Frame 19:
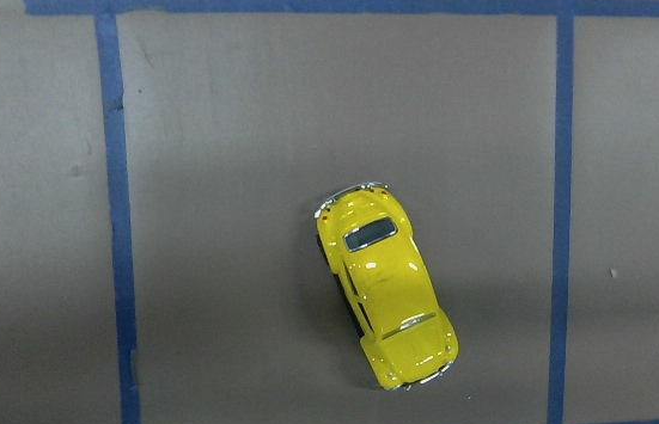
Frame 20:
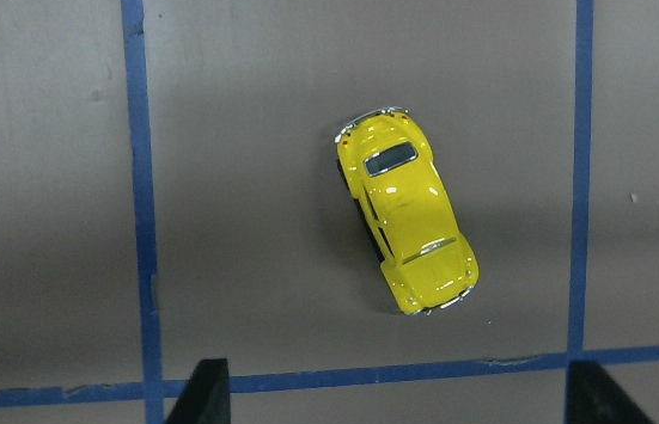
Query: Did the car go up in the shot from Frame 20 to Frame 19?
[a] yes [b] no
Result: [b]
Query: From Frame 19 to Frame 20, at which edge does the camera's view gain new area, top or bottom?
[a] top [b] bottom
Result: [b]
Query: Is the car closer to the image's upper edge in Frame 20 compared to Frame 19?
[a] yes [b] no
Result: [a]
